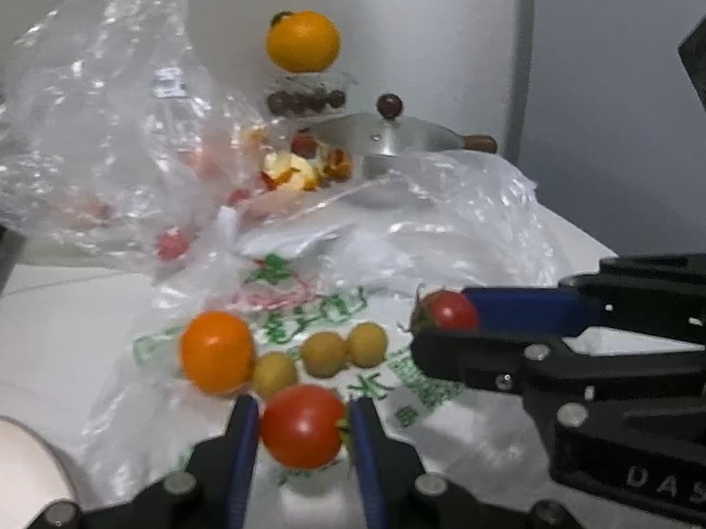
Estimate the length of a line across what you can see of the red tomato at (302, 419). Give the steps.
True size ≈ 2.7 cm
Endpoints: (302, 383), (302, 470)
Apparent size = 470 - 383 = 87 px
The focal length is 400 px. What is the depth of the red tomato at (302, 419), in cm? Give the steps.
Distance = focal length · true size / apparent size = 400 · 2.7 / 87 = 12.4 cm
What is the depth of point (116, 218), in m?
0.30
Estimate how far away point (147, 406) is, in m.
0.20
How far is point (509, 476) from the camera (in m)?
0.17
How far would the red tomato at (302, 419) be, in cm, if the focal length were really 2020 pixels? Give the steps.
Distance = focal length · true size / apparent size = 2020 · 2.7 / 87 = 62.7 cm
